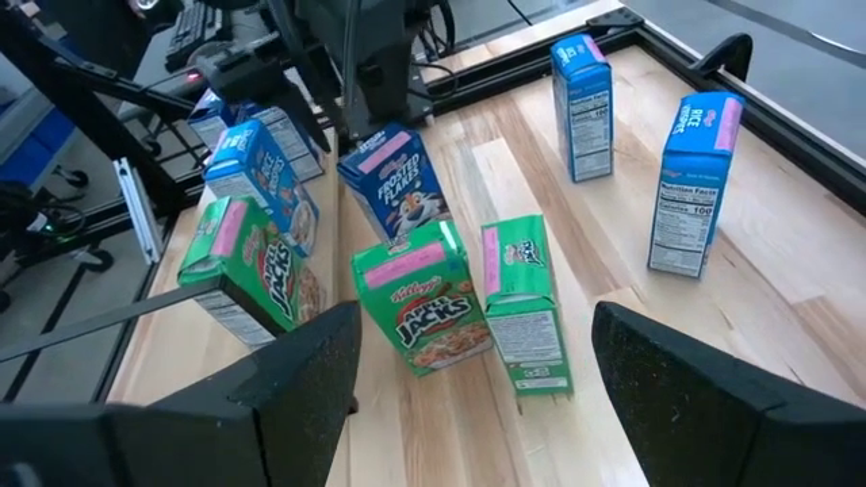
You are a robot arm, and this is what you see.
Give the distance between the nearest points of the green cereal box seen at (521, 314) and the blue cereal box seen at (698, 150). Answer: 88 millimeters
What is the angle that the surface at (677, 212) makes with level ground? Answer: 89°
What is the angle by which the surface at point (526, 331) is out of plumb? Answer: 2°
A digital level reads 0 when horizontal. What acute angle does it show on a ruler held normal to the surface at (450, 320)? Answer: 0°
